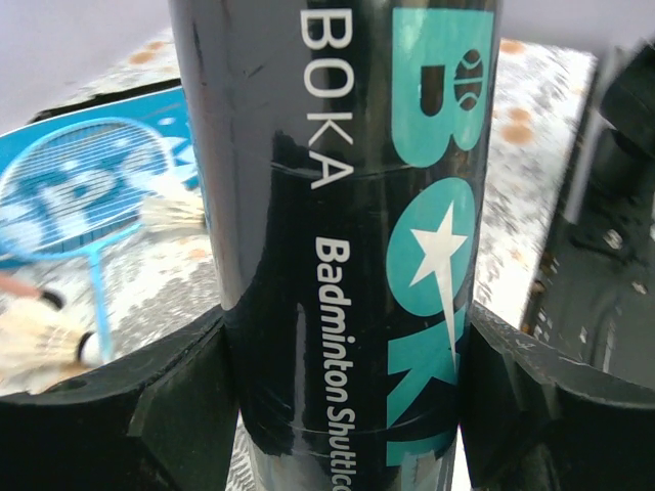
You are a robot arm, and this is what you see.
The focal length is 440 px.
Operator: Point [603, 463] — depth? I need it in inches. Roughly is fine.
Robot: 2 inches
Operator: Where in the image do you see a tube, and how far from the camera (in inches)?
Robot: [345, 204], 3 inches
Operator: Need depth of point [232, 114] from the camera. I need it in inches. Roughly is fine.
Robot: 3 inches
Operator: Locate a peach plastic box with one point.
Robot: not in this picture
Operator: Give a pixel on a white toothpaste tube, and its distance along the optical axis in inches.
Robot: not found
